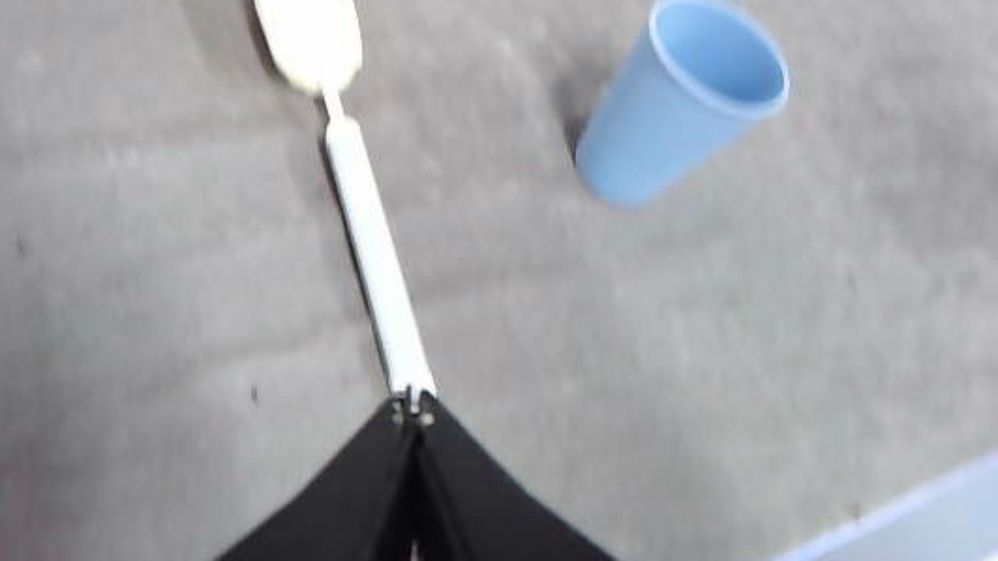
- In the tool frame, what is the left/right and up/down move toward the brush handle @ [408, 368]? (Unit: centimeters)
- The gripper should go 0.2 centimeters to the left and 12.3 centimeters down.
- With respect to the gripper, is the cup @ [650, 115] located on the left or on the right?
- Right, as far as I can tell.
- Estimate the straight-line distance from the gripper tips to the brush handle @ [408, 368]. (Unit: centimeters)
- Around 27.2 centimeters to the brush handle @ [408, 368].
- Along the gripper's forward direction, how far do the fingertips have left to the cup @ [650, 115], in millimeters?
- About 333 millimeters.
